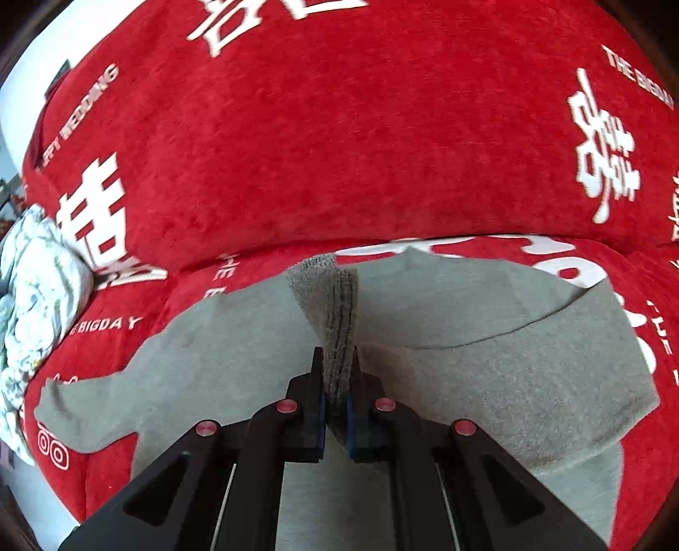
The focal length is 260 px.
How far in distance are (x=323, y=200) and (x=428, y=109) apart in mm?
143

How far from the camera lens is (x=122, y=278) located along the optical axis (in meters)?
0.437

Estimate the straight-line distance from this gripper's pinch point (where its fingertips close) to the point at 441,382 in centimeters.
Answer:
9.3

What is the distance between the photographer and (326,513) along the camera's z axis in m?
0.119

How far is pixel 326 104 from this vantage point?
203mm

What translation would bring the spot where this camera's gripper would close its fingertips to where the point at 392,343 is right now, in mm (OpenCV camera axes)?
(47, 7, 76)

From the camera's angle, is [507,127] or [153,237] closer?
[507,127]

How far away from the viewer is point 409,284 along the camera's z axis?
247mm

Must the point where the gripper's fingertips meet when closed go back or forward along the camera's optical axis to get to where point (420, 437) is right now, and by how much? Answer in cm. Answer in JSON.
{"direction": "back", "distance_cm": 6.8}

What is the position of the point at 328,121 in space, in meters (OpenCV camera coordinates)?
(-0.005, -0.159, 0.211)

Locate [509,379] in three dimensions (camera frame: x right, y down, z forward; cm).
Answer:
(13.1, 6.7, 15.4)

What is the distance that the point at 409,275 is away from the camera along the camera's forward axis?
25.5 centimetres

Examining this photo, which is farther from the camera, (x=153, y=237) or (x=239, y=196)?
(x=153, y=237)

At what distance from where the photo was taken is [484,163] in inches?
8.00

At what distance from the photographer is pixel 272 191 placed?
0.256m

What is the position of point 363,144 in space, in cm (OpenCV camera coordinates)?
(2.9, -13.7, 21.8)

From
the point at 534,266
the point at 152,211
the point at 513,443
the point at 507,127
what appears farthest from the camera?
the point at 152,211

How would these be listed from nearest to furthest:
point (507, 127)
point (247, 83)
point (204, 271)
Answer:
point (507, 127), point (247, 83), point (204, 271)

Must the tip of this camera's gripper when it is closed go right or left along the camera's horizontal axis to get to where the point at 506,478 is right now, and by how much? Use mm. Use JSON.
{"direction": "right", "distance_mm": 45}

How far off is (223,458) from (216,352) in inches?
7.47

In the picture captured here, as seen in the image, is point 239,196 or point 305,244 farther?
point 305,244

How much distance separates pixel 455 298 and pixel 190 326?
0.918 ft

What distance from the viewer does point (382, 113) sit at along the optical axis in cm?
19.9

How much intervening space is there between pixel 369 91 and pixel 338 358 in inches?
9.21

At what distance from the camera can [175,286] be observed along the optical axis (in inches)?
16.16

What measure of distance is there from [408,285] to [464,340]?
0.080m

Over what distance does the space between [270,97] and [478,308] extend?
0.935ft
